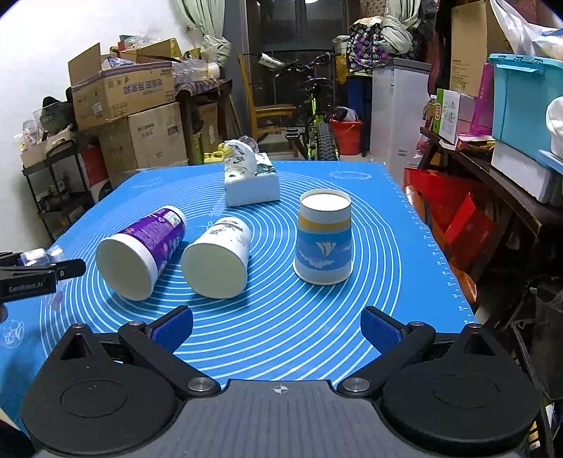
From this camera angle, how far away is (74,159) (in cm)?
91.3

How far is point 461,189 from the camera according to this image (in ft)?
2.698

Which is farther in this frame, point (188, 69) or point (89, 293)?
point (188, 69)

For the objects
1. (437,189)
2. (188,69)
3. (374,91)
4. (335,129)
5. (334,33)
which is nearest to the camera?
(437,189)

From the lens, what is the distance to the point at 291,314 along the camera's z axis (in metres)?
0.248

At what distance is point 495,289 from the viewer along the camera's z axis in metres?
0.585

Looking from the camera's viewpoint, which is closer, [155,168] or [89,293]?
[89,293]

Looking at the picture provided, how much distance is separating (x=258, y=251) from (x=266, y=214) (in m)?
0.097

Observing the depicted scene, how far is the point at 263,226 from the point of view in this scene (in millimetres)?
382

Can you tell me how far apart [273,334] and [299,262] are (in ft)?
0.286

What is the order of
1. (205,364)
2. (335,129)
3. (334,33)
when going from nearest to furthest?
(205,364) → (335,129) → (334,33)

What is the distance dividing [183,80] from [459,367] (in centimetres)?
155.9

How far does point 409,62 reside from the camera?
40.11 inches

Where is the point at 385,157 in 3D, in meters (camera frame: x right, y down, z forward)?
(0.655, -0.561, 1.480)

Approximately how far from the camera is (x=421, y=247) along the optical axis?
320 millimetres

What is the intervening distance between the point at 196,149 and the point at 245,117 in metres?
0.926

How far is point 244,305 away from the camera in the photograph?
0.261 m

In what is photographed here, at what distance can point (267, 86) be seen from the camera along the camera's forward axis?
2.705 meters

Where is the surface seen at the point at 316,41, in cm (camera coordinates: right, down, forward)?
(42.7, -238.7, 234.8)

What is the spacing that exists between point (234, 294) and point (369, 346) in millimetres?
141

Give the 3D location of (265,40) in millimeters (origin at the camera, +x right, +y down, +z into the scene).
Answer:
(-166, -2421, 2383)

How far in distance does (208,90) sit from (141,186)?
1166 mm

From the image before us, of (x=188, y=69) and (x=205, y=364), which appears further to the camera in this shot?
(x=188, y=69)
